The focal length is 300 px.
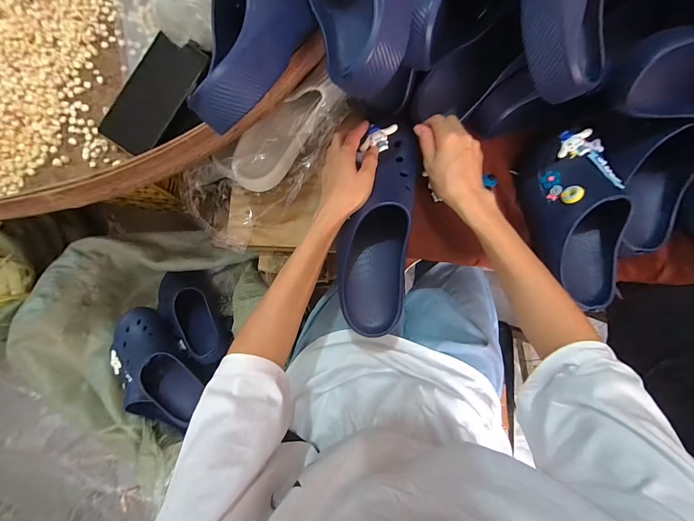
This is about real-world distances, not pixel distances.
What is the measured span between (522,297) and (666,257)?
31.5 centimetres

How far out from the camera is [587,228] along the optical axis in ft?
1.495

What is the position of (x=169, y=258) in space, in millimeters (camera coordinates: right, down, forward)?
(-439, -4, 745)

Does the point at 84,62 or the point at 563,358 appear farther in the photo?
the point at 84,62

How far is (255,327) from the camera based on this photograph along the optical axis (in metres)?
0.333

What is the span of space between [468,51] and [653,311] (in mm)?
502

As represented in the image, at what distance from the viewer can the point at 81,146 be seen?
44.7 cm

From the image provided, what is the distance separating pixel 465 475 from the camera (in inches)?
12.01

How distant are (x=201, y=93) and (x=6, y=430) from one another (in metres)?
1.596

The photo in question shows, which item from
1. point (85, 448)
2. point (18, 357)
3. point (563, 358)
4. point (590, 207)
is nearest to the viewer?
point (563, 358)

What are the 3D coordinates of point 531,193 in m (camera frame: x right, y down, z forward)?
(0.279, -0.102, 0.456)

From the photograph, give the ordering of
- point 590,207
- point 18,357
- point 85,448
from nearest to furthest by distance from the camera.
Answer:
point 590,207, point 18,357, point 85,448

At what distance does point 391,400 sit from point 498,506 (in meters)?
0.197

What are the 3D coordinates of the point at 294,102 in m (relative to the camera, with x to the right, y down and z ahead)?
(-0.072, -0.217, 0.416)

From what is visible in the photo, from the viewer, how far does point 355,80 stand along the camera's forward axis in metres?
0.299

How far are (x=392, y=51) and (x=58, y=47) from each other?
0.521 m

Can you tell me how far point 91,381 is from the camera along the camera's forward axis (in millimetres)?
751

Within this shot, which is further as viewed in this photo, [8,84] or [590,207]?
[8,84]

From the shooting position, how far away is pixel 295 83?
408mm

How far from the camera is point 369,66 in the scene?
284mm

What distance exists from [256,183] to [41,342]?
0.768m

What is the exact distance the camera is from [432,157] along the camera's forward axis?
0.391 metres

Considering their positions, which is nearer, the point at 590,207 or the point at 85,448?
the point at 590,207
